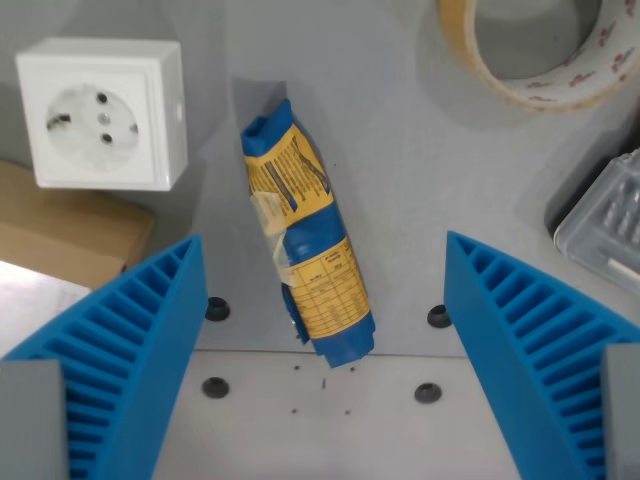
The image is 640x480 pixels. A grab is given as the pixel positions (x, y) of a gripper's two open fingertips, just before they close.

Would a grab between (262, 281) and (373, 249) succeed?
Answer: Yes

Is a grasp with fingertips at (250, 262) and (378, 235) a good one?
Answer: Yes

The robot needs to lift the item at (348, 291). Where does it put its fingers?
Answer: [[255, 250], [363, 218]]

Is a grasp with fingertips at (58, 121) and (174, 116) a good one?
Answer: No

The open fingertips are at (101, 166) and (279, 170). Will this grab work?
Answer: No

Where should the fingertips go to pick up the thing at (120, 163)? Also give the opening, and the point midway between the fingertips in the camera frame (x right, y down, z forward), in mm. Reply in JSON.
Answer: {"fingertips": [[102, 10], [128, 195]], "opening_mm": 89, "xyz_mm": [-100, -67, 295]}

